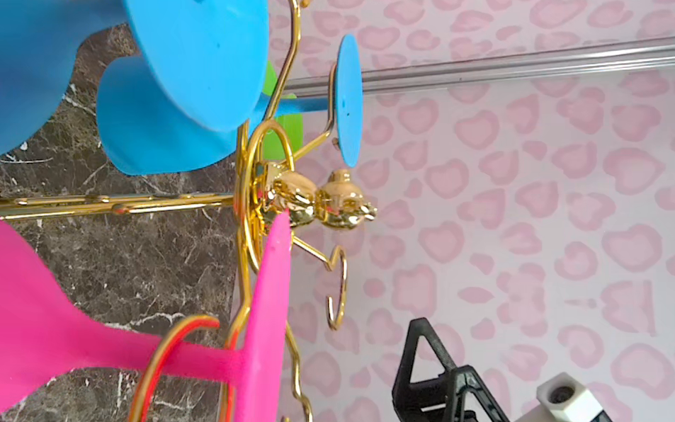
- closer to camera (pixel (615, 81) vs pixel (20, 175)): Pixel (20, 175)
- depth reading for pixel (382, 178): 95.0 cm
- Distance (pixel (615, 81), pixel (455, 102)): 24.2 cm
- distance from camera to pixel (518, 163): 90.9 cm
